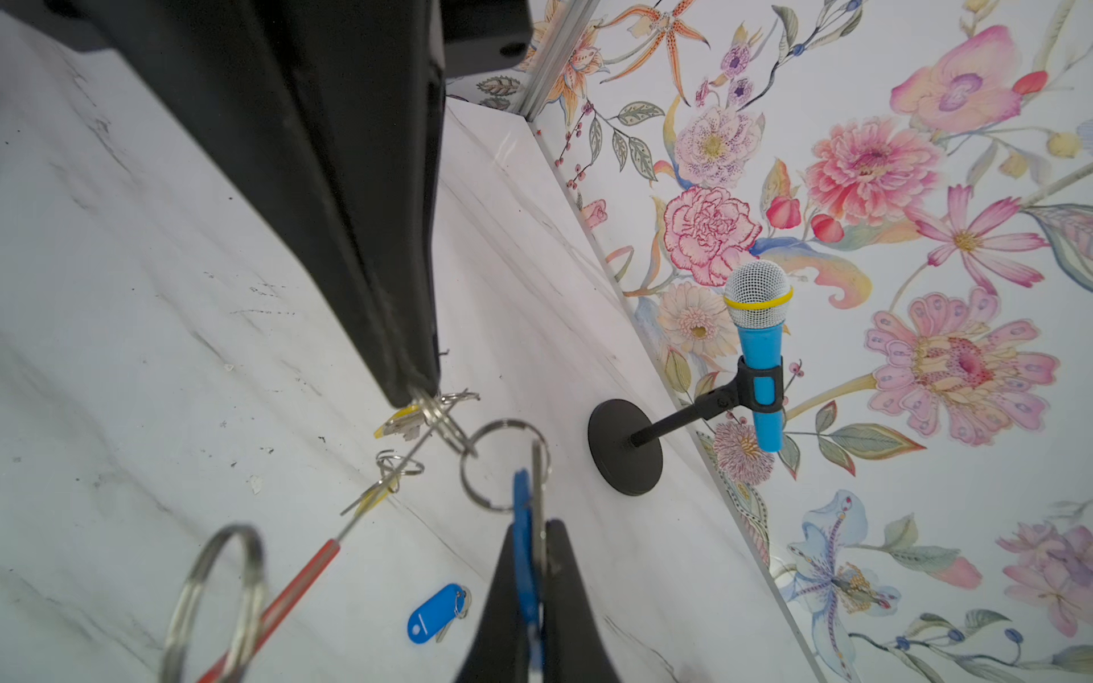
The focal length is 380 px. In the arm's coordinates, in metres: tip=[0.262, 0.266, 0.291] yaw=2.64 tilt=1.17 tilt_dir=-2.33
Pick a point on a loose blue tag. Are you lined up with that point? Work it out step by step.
Loose blue tag: at (434, 611)
Where the gripper would land if lowered straight down: (338, 597)
Offset right in the picture ≈ 0.074 m
Offset up in the picture ≈ -0.008 m
Picture right, in the arm's axes = (cos(yaw), sin(yaw)) = (cos(2.64), sin(2.64)) = (-0.877, 0.481)
Picture up, in the arm's axes = (-sin(yaw), cos(yaw)) = (-0.481, -0.877)
Move = offset right × picture right + offset up × picture up = 0.074 × (-0.877, 0.481) + (-0.008) × (-0.481, -0.877) = (-0.061, 0.043) m
Target = tip + move = (0.262, 0.266) + (-0.061, 0.043) = (0.201, 0.309) m
Distance to move = √((-0.061)² + 0.043²) = 0.075 m
Lined up (within 0.02 m)? 0.075 ≥ 0.02, so no
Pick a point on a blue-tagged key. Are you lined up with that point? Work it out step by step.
Blue-tagged key: at (519, 502)
Where the gripper would land if lowered straight down: (338, 597)
Offset right in the picture ≈ -0.013 m, after correcting for the viewing angle (in raw pixels, the point is right of the landing spot)
Offset up in the picture ≈ 0.003 m
Picture right, in the arm's axes = (cos(yaw), sin(yaw)) = (cos(2.64), sin(2.64)) = (-0.877, 0.481)
Picture up, in the arm's axes = (-sin(yaw), cos(yaw)) = (-0.481, -0.877)
Move = offset right × picture right + offset up × picture up = -0.013 × (-0.877, 0.481) + 0.003 × (-0.481, -0.877) = (0.010, -0.009) m
Target = tip + move = (0.262, 0.266) + (0.010, -0.009) = (0.272, 0.257) m
Distance to move = √(0.010² + (-0.009)²) = 0.013 m
Lined up (within 0.02 m)? 0.013 < 0.02, so yes
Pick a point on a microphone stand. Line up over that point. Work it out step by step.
Microphone stand: at (627, 446)
Where the gripper would land if lowered straight down: (338, 597)
Offset right in the picture ≈ 0.298 m
Offset up in the picture ≈ 0.151 m
Picture right, in the arm's axes = (cos(yaw), sin(yaw)) = (cos(2.64), sin(2.64)) = (-0.877, 0.481)
Picture up, in the arm's axes = (-sin(yaw), cos(yaw)) = (-0.481, -0.877)
Move = offset right × picture right + offset up × picture up = 0.298 × (-0.877, 0.481) + 0.151 × (-0.481, -0.877) = (-0.334, 0.011) m
Target = tip + move = (0.262, 0.266) + (-0.334, 0.011) = (-0.072, 0.277) m
Distance to move = √((-0.334)² + 0.011²) = 0.334 m
Already lined up (within 0.02 m)? 0.334 ≥ 0.02, so no
